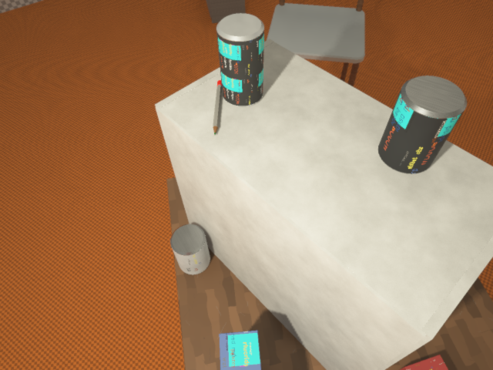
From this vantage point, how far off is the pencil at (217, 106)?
572mm

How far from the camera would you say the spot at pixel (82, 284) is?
1478mm

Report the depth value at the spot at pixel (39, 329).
1376mm

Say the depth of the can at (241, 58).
507mm

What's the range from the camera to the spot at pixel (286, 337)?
753mm

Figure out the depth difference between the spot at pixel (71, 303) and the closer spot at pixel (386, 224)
981mm

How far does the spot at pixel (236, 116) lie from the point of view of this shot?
570mm

